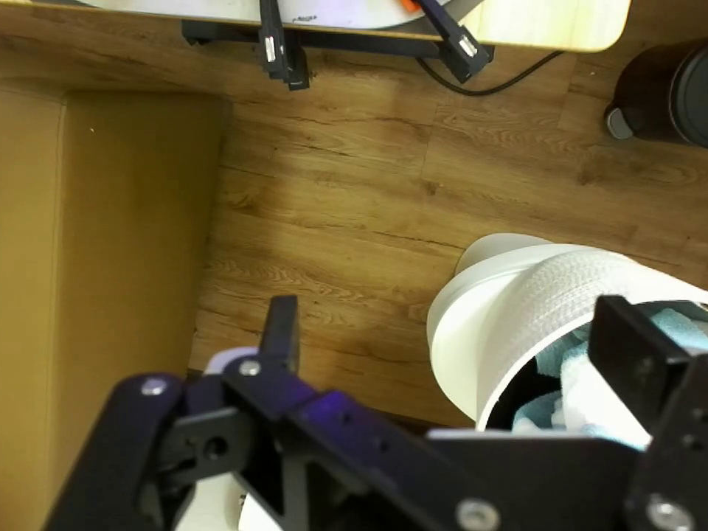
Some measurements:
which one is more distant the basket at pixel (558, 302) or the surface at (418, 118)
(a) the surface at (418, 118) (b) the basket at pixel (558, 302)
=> (a)
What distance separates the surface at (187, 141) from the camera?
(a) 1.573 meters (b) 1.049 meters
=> (b)
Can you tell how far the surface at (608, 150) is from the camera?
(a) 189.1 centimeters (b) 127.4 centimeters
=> (b)
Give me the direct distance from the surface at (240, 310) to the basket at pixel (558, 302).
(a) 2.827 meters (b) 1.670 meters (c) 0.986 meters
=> (c)
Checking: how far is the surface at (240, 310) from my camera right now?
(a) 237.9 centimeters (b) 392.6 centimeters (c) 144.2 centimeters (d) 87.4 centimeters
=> (c)
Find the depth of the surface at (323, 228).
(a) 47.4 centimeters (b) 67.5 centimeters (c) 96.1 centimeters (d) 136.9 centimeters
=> (d)
